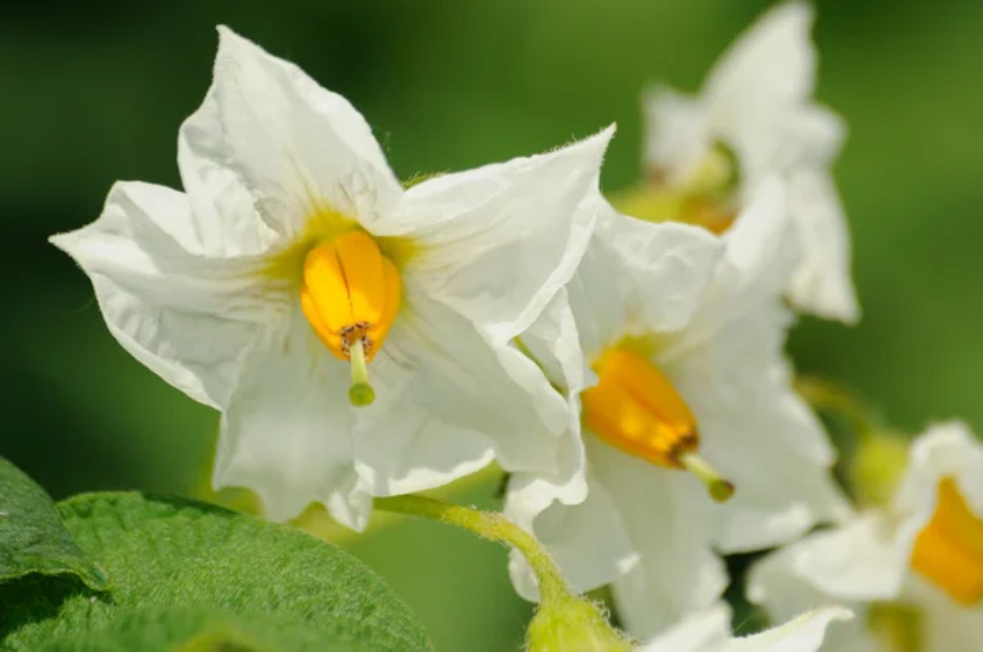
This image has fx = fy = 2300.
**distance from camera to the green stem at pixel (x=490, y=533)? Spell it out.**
one hundred twenty-eight millimetres

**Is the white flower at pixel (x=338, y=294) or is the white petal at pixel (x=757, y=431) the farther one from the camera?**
the white petal

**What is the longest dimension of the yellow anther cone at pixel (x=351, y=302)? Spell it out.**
ten millimetres

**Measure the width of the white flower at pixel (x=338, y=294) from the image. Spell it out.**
twenty-nine millimetres

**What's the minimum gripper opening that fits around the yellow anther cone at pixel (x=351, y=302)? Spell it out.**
six millimetres

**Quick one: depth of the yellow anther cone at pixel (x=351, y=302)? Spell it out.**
one hundred thirty-three millimetres

